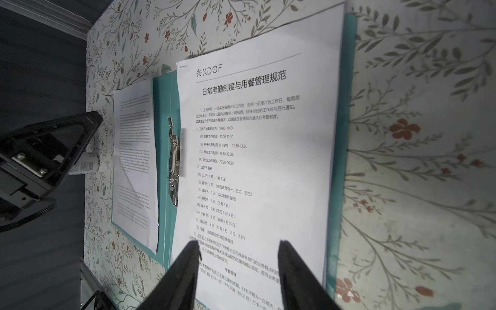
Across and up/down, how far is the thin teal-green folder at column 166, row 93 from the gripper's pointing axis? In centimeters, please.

left: 12.0; up: 3.7

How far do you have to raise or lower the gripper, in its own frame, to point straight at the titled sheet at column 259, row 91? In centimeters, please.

up: 5.8

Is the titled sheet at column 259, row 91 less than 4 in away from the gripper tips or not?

Nope.

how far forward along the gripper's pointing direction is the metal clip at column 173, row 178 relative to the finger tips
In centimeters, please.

15.8

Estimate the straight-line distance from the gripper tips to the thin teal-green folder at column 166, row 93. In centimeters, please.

27.5

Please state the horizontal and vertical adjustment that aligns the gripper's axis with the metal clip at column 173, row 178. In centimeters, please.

left: 9.7; down: 6.5

